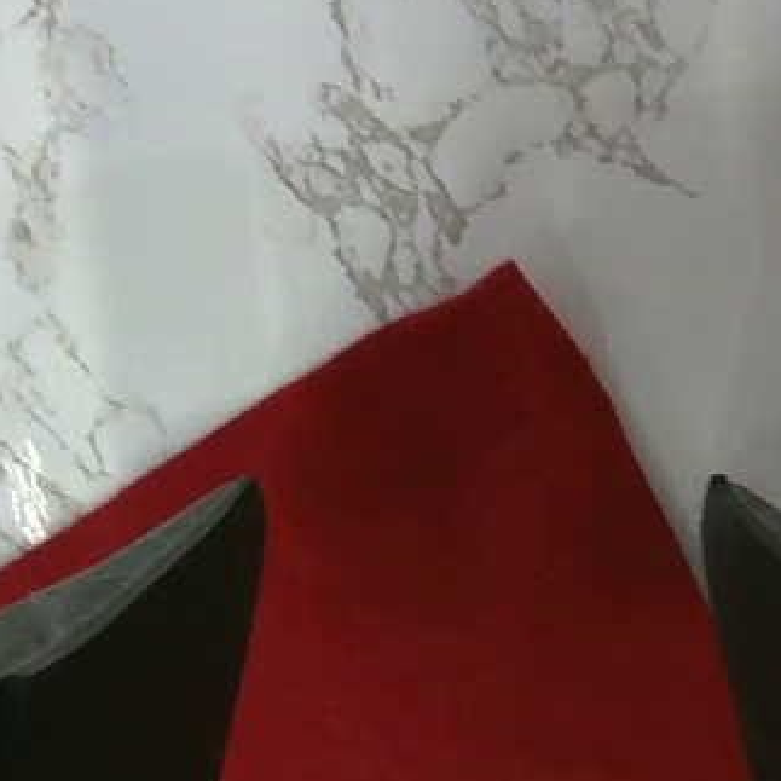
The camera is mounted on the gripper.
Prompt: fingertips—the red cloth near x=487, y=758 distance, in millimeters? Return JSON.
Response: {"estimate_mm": 49}

